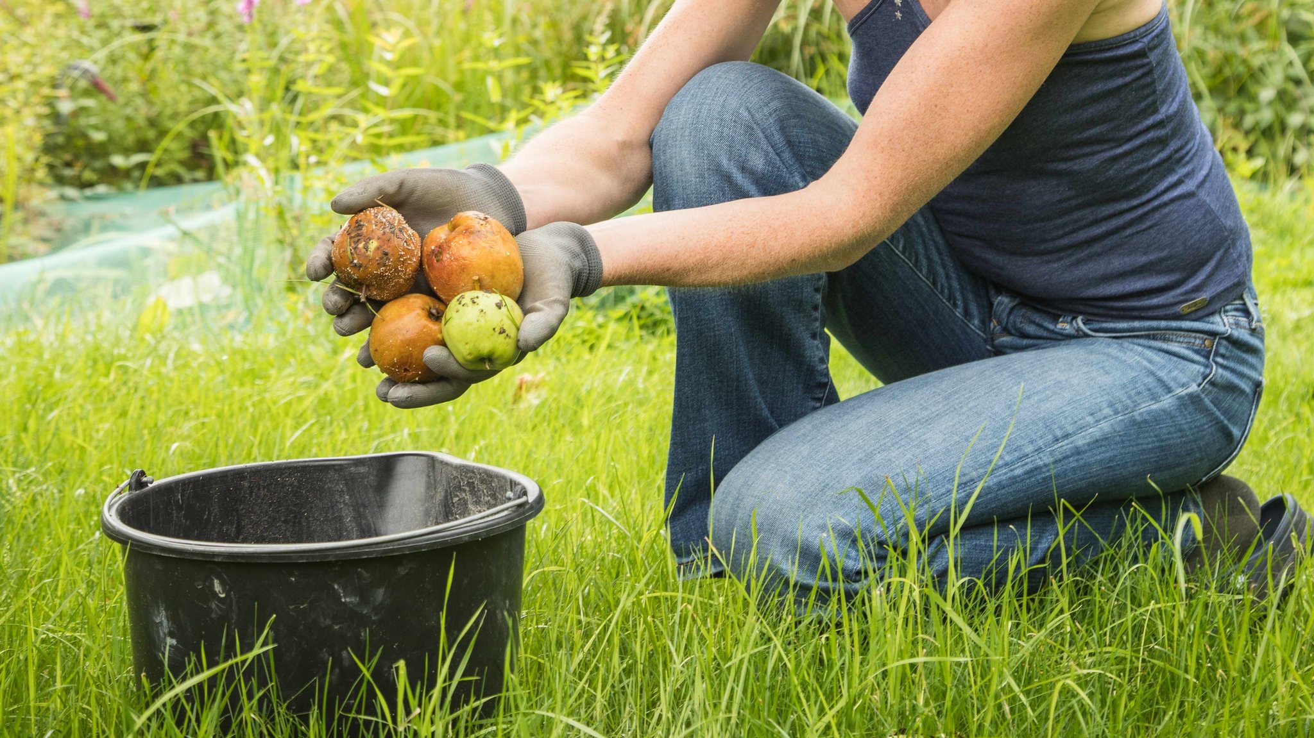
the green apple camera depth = 1.23 meters
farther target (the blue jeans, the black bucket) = The blue jeans
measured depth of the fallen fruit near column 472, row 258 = 1.26 meters
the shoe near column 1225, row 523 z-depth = 1.47 meters
